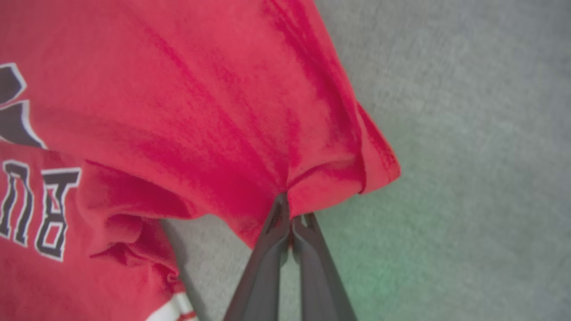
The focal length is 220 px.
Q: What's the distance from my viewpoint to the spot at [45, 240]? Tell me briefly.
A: I'd say 0.124 m.
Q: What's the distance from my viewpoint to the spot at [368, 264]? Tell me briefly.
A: Depth: 0.109 m.
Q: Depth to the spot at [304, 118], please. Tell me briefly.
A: Somewhere near 0.093 m.
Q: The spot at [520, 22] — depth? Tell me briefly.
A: Approximately 0.095 m.
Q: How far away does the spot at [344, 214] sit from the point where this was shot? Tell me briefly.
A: Around 0.109 m.
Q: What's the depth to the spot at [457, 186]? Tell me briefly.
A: Looks like 0.101 m.
